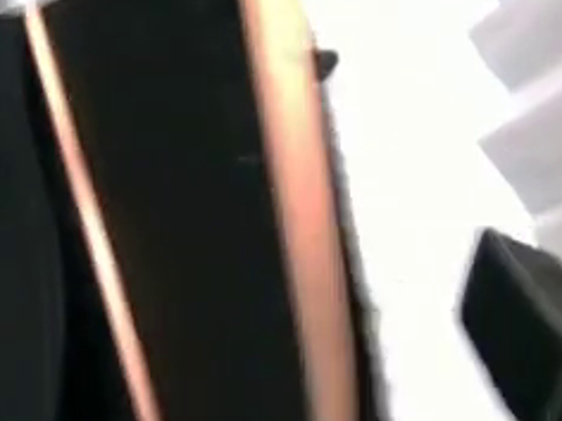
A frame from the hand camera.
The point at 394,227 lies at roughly 1.24m from the camera.
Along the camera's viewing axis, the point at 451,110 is 1.35m out.
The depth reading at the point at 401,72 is 1.34m.
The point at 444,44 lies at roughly 1.39m from the camera.
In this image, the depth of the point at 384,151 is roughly 1.28m.
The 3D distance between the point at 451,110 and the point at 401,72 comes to 0.10m.
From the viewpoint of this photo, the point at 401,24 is 1.36m away.
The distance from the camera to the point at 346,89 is 1.29m.
